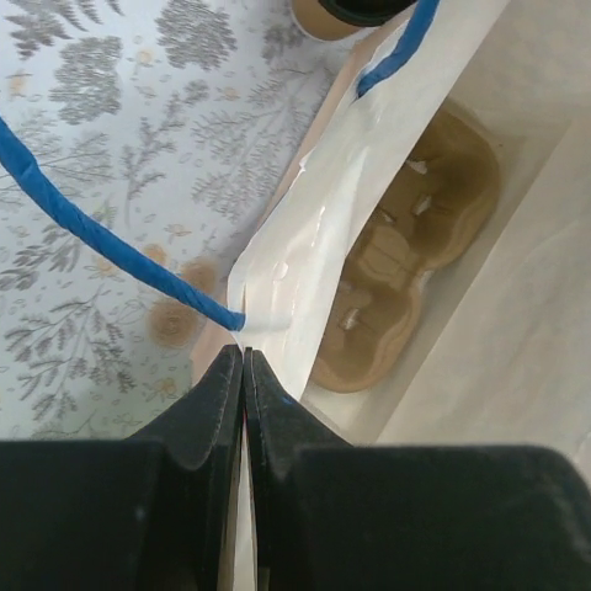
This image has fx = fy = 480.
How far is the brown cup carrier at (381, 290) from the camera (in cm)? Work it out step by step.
Physical size ≈ 22.4 cm
Edge pixels: (321, 386), (480, 137)
Apparent size = √((480 - 321)² + (386 - 137)²) = 295 px
Distance = focal length · physical size / apparent size = 480 · 22.4 / 295 = 36.4 cm
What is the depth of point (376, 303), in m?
0.383
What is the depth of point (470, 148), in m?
0.362
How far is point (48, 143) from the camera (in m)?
0.369
